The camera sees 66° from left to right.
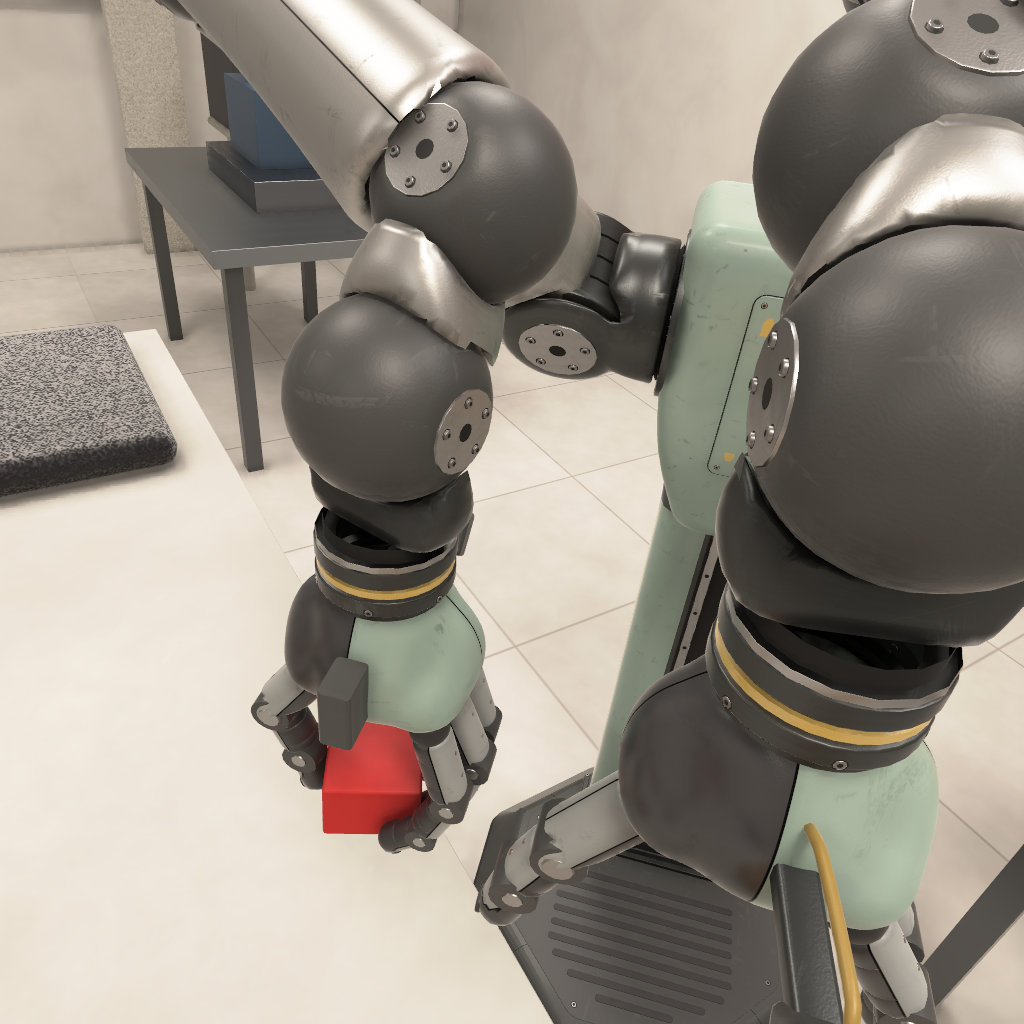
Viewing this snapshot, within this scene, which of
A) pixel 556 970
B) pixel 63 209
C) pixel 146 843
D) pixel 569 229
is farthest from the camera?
pixel 63 209

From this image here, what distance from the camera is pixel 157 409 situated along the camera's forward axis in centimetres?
116.9

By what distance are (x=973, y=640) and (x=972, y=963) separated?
4.610 ft

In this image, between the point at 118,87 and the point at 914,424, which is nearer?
the point at 914,424

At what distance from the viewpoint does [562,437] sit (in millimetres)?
2880

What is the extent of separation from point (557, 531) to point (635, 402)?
3.230 feet

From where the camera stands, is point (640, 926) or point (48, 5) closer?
point (640, 926)

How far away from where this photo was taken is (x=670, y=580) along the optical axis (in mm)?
951

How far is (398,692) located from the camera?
0.328 metres

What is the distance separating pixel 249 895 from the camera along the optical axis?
63.9 centimetres

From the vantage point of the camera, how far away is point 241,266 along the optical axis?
6.915 ft

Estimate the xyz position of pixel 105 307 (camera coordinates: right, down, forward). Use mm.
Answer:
(-1782, -897, 3431)

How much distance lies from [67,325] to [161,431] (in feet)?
8.577

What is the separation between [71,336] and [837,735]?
1444 millimetres

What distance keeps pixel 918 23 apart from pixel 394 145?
156mm

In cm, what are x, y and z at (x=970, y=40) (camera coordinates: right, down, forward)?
(9.8, -10.1, 16.8)

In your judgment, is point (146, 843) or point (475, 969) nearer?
point (475, 969)

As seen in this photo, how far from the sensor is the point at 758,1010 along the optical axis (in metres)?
1.098

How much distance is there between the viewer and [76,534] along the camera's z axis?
98.4cm

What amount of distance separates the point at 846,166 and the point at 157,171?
2.957 meters

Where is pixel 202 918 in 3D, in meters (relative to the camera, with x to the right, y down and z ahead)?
(-0.246, 0.322, 0.621)

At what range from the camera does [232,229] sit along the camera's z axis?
2.207 m

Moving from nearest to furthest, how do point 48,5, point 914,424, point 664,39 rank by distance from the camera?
point 914,424 < point 664,39 < point 48,5
